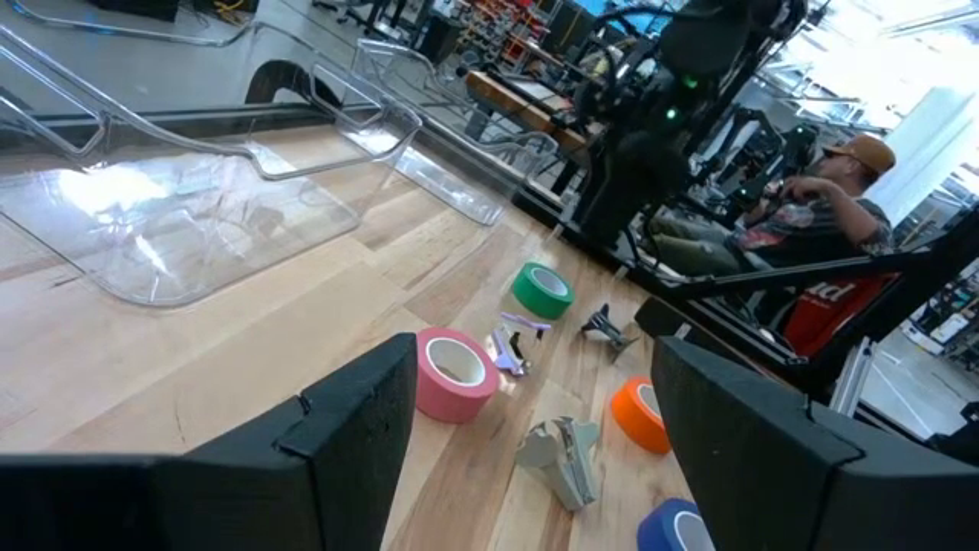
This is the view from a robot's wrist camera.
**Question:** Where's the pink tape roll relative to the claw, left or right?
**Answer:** It's left for the pink tape roll.

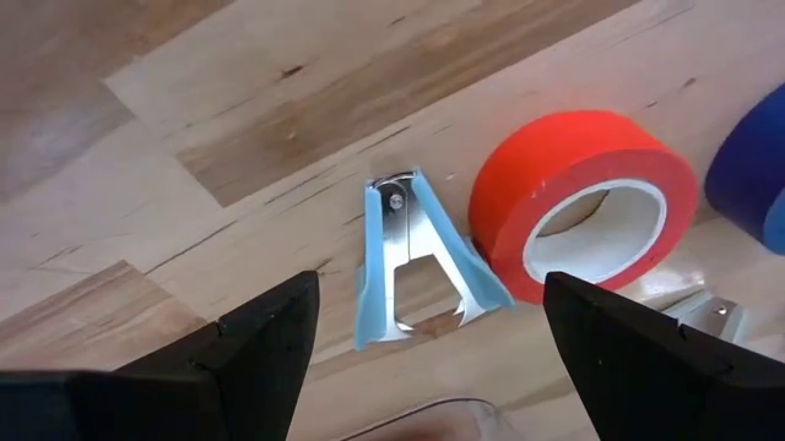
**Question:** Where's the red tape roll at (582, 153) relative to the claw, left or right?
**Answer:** It's right for the red tape roll.

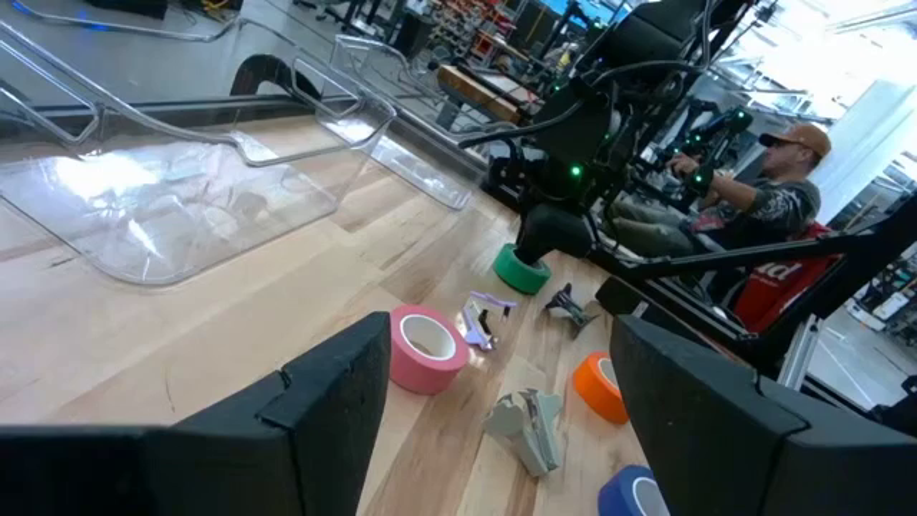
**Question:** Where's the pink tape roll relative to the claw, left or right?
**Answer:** It's left for the pink tape roll.

